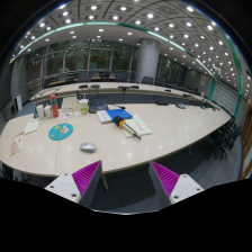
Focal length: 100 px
The camera sees the surface at (136, 171) at a depth of one hundred thirty-one centimetres.
When the round teal disc at (61, 131) and the long pale table at (169, 135) are compared by camera distance, the farther is the long pale table.
Relative to the mouse at (88, 146), the surface at (142, 73) is further back by three hundred forty-seven centimetres.
